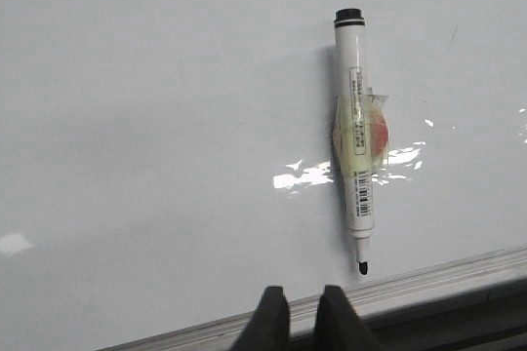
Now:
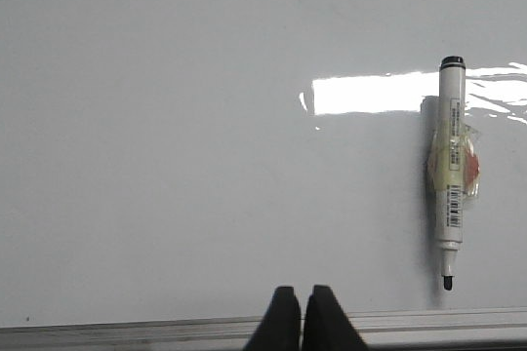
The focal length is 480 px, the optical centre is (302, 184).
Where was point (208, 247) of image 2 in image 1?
[109, 271]
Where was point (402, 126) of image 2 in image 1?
[302, 88]
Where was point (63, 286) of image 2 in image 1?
out of view
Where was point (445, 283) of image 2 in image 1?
[361, 268]
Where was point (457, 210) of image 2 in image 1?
[366, 197]
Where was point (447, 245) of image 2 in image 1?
[359, 234]
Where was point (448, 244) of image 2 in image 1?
[360, 233]
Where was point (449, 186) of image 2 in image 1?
[356, 173]
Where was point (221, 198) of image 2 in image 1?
[109, 216]
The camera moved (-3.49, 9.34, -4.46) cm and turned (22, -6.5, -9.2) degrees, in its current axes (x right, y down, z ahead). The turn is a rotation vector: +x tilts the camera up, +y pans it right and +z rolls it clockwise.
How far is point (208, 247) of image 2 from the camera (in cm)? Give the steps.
Same point in image 1: (109, 271)
Lens distortion: small
With the camera's turn undone = (109, 271) rotated by (-22, 6.5, 9.2) degrees = (119, 444)
Shift in y = 444 − 247 = 197 px
Pixels from centre = 444 − 184 = 260 px
Depth = (focal length × move down − pixels from centre × move ahead) ÷ shift = (480 × 9.34 − 260 × (-4.46)) ÷ 197 = (4483.2 − (-1159.6)) ÷ 197 = 5642.8 ÷ 197 = 28.6 cm
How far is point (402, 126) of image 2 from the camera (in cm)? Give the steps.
Same point in image 1: (302, 88)
Lens distortion: small
With the camera's turn undone = (302, 88) rotated by (-22, 6.5, 9.2) degrees = (358, 280)
Shift in y = 280 − 126 = 154 px
Pixels from centre = 280 − 184 = 96 px
Depth = (focal length × move down − pixels from centre × move ahead) ÷ shift = (480 × 9.34 − 96 × (-4.46)) ÷ 154 = (4483.2 − (-428.16)) ÷ 154 = 4911.36 ÷ 154 = 31.9 cm
